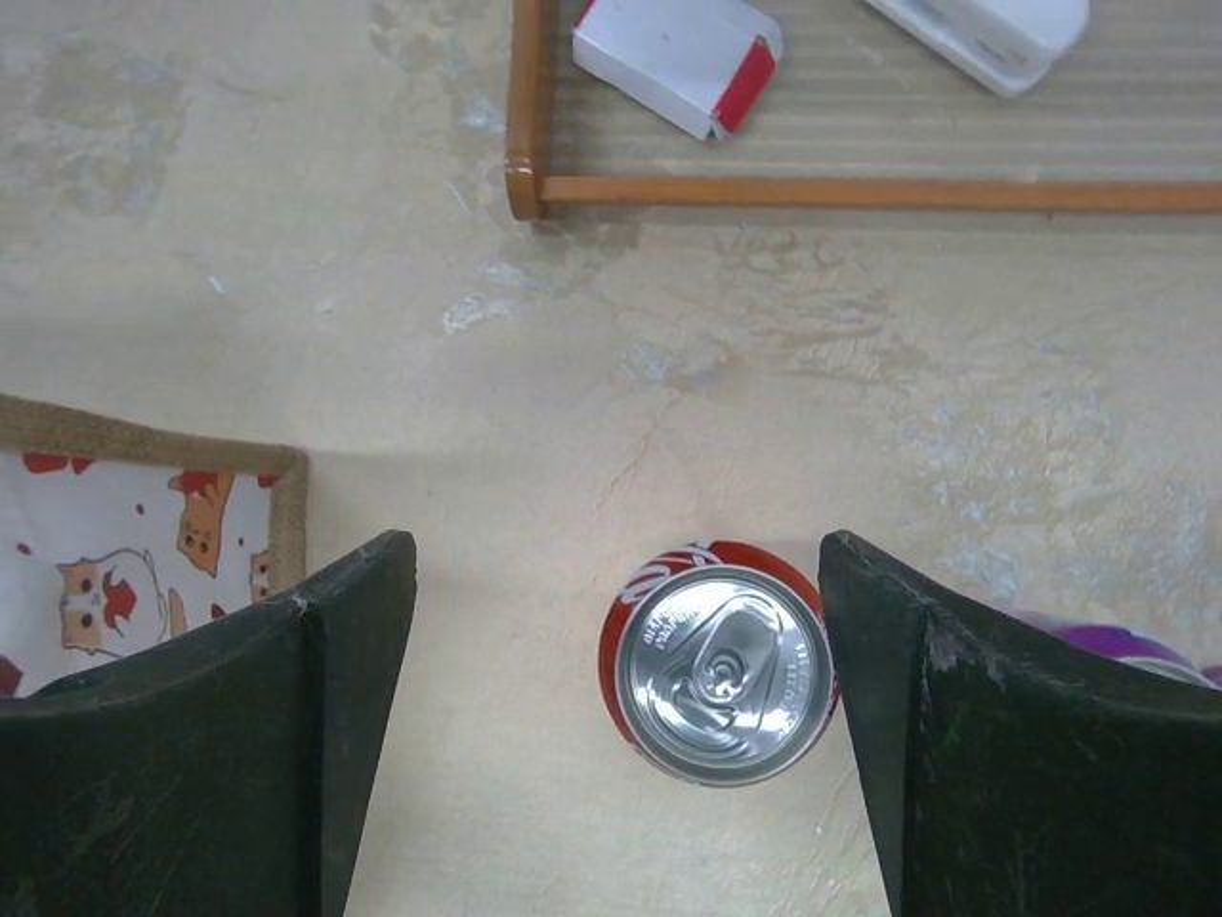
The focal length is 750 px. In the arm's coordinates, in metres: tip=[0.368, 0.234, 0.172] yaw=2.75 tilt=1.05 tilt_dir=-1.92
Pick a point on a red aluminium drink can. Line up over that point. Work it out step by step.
Red aluminium drink can: pixel (715, 654)
Where the gripper would land: (636, 558)
Error right in the image ≈ 0.020 m
Error up in the image ≈ -0.024 m
Image right, in the arm's axes = (cos(yaw), sin(yaw)) = (cos(2.75), sin(2.75)) = (-0.924, 0.382)
Image up, in the arm's axes = (-sin(yaw), cos(yaw)) = (-0.382, -0.924)
Move = error right × image right + error up × image up = 0.020 × (-0.924, 0.382) + (-0.024) × (-0.382, -0.924) = (-0.009, 0.030) m
New position = tip + move = (0.368, 0.234) + (-0.009, 0.030) = (0.359, 0.264) m
Length of the move = √((-0.009)² + 0.030²) = 0.031 m
Lined up to begin with (within 0.02 m)? 0.031 ≥ 0.02, so no
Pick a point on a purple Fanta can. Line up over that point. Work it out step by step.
Purple Fanta can: pixel (1138, 648)
Where the gripper would land: (636, 558)
Error right in the image ≈ 0.128 m
Error up in the image ≈ -0.025 m
Image right, in the arm's axes = (cos(yaw), sin(yaw)) = (cos(2.75), sin(2.75)) = (-0.924, 0.382)
Image up, in the arm's axes = (-sin(yaw), cos(yaw)) = (-0.382, -0.924)
Move = error right × image right + error up × image up = 0.128 × (-0.924, 0.382) + (-0.025) × (-0.382, -0.924) = (-0.109, 0.072) m
New position = tip + move = (0.368, 0.234) + (-0.109, 0.072) = (0.259, 0.306) m
Length of the move = √((-0.109)² + 0.072²) = 0.131 m
Lined up to begin with (within 0.02 m)? 0.131 ≥ 0.02, so no
